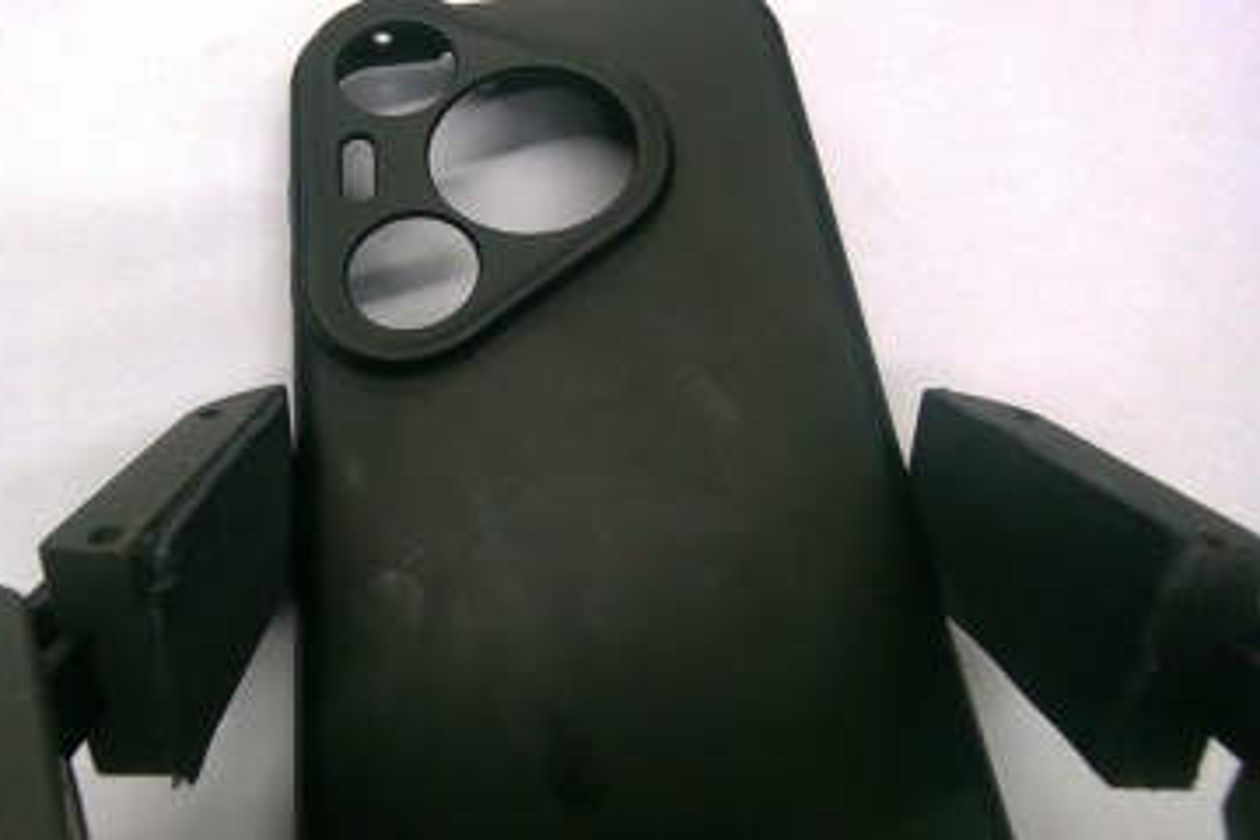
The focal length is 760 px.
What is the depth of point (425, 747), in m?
0.077
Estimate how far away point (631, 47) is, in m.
0.110
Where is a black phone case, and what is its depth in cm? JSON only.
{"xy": [628, 652], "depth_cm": 7.9}
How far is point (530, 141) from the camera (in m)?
0.120
